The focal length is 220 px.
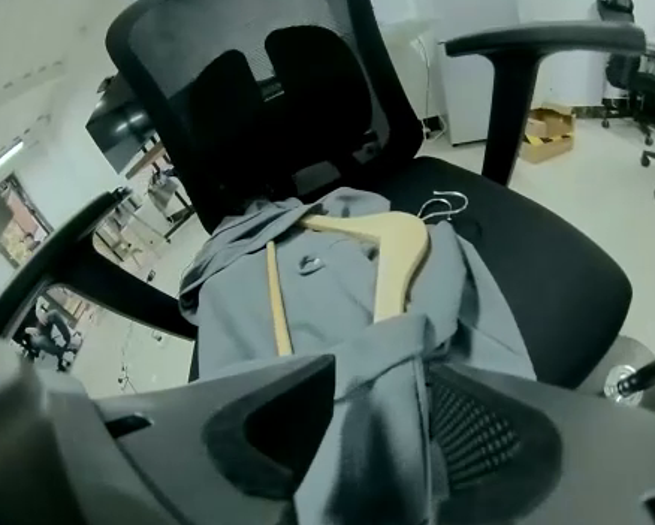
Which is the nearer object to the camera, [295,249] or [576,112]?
[295,249]

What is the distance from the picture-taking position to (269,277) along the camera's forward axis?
19.5 centimetres

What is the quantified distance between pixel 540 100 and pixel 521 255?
1908 millimetres

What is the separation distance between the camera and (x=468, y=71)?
0.829m

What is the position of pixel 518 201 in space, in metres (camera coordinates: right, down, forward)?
(0.222, -0.073, 0.199)

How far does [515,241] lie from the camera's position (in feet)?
0.573

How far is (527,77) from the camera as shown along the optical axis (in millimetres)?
137

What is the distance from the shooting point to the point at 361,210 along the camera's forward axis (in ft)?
0.945

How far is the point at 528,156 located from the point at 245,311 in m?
1.429

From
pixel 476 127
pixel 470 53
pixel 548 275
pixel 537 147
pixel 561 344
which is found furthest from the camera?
pixel 476 127

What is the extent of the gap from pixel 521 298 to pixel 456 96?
54.80 inches

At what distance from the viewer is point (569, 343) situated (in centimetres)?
10.1

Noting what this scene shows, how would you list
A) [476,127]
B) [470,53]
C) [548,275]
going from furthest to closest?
[476,127] > [470,53] > [548,275]

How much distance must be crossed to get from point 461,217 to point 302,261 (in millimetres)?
191

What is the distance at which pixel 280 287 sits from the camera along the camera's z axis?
0.605 ft

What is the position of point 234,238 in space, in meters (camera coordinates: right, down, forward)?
(-0.137, -0.034, 0.331)

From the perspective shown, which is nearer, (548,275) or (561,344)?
(561,344)

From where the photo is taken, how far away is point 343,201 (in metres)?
0.308

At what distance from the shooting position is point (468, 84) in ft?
2.891

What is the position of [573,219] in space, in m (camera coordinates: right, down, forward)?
(0.948, -0.167, 0.545)

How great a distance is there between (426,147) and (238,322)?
1.634 m

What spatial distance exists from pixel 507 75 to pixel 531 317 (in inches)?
10.60

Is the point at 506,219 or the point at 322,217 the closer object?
the point at 506,219
